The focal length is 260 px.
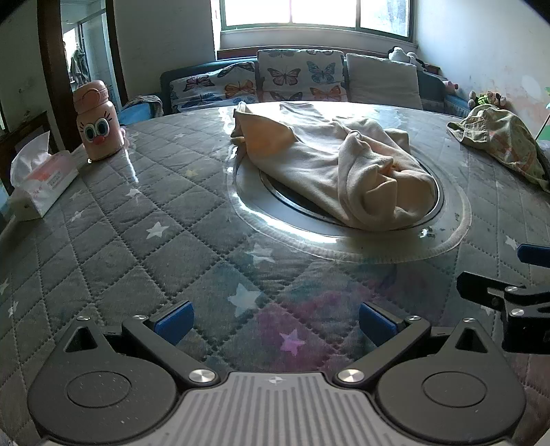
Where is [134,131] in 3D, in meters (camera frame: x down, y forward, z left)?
(-0.250, 0.479, 0.326)

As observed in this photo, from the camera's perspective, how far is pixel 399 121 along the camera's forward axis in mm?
460

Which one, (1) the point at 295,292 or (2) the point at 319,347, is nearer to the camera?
(2) the point at 319,347

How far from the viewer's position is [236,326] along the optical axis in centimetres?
14.9

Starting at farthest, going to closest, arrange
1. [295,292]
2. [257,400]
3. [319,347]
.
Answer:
[295,292] → [319,347] → [257,400]

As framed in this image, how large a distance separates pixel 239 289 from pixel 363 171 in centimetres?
13.9

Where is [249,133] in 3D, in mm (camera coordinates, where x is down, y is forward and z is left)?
(-133, 298, 35)

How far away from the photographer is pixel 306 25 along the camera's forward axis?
1.864 metres

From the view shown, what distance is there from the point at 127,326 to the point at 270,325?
90 mm

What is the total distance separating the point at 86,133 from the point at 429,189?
1.701 feet

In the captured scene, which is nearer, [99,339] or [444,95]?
[99,339]

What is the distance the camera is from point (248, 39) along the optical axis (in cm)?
186.2

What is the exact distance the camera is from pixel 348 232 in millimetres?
209

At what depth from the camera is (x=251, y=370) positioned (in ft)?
0.421

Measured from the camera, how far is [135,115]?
3.893 feet

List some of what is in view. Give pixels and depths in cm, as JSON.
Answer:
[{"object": "worktop", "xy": [138, 212], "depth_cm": 25.1}, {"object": "cream garment", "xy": [330, 164], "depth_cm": 26.8}]

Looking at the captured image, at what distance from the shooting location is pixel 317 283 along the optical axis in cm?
17.1

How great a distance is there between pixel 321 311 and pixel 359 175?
11.9 centimetres
